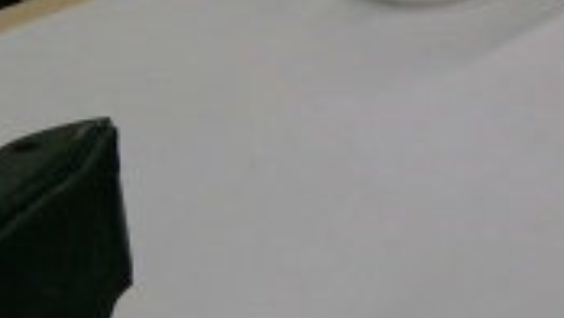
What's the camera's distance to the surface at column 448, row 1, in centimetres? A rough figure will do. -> 37
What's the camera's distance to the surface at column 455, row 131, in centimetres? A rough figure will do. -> 27
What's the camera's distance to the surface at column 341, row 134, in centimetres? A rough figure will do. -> 29
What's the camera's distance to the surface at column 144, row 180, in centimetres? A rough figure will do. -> 29
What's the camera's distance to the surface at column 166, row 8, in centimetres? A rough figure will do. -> 43
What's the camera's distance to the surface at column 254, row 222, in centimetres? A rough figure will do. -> 26
